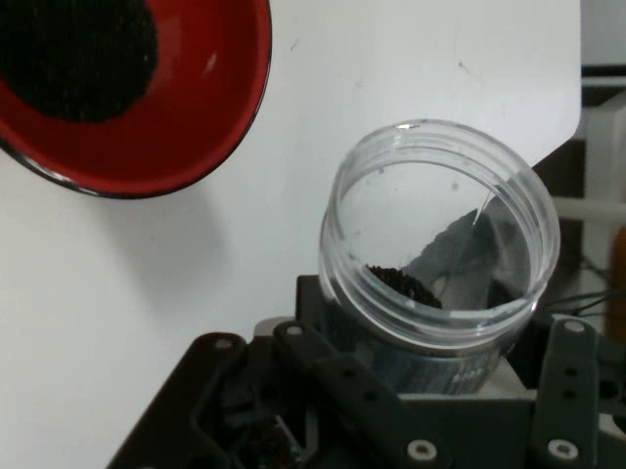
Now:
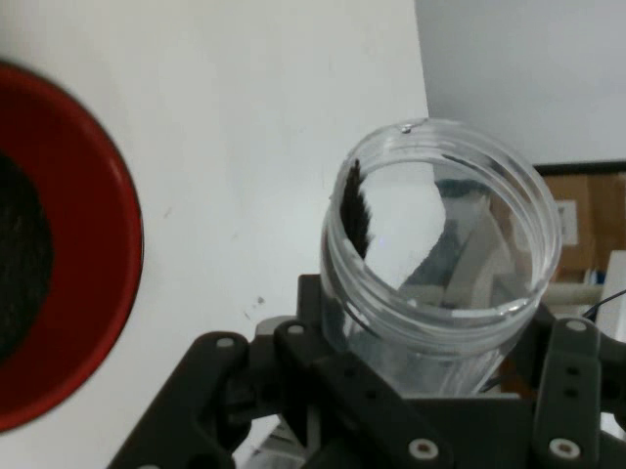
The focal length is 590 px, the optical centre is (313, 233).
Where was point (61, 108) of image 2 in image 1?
out of view
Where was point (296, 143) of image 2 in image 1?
out of view
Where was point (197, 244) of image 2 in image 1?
[319, 85]
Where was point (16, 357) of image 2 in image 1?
[148, 145]
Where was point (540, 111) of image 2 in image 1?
out of view
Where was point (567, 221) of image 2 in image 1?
out of view
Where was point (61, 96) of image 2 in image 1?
out of view
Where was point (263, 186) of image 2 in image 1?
[392, 36]
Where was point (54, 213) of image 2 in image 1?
[188, 15]
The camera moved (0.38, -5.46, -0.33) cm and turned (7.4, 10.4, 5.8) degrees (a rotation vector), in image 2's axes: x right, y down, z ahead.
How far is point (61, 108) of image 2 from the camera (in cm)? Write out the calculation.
In image 1: out of view, so can't triangulate
Estimated depth ≈ 27.4 cm
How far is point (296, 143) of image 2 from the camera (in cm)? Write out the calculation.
In image 1: out of view, so can't triangulate
Estimated depth ≈ 52.4 cm
